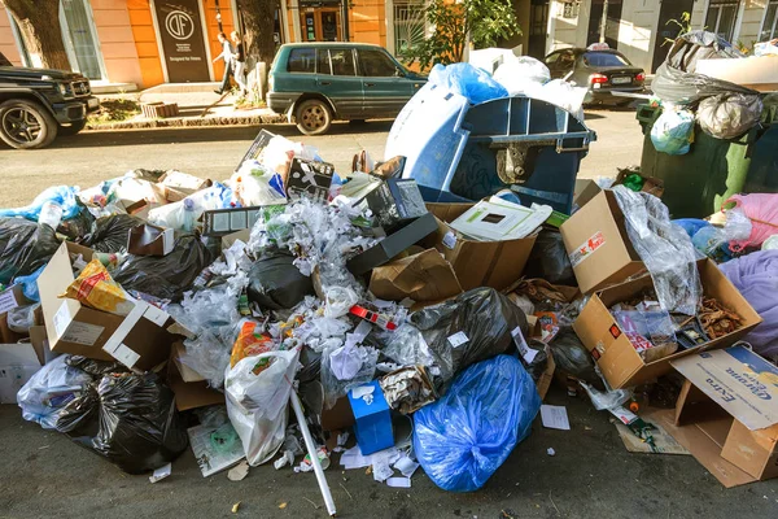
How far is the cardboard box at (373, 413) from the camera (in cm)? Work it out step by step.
Edge pixels: (365, 383), (379, 452)
Actual size ≈ 30.9 cm
Apparent size = √((379 − 365)² + (452 − 383)²) = 70 px
Focal length ≈ 490 px
Distance = focal length × actual size / apparent size = 490 × 30.9 / 70 = 216.3 cm
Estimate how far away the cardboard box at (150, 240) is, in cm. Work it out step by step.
Edge pixels: (127, 240), (174, 240)
Actual size ≈ 26.0 cm
Apparent size = 174 − 127 = 47 px
Distance = focal length × actual size / apparent size = 490 × 26.0 / 47 = 271.1 cm
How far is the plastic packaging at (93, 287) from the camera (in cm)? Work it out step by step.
Edge pixels: (77, 275), (126, 315)
Actual size ≈ 28.0 cm
Apparent size = √((126 − 77)² + (315 − 275)²) = 63 px
Distance = focal length × actual size / apparent size = 490 × 28.0 / 63 = 217.8 cm
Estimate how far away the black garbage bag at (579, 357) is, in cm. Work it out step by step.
Edge pixels: (560, 327), (603, 390)
Actual size ≈ 38.8 cm
Apparent size = √((603 − 560)² + (390 − 327)²) = 76 px
Distance = focal length × actual size / apparent size = 490 × 38.8 / 76 = 250.2 cm
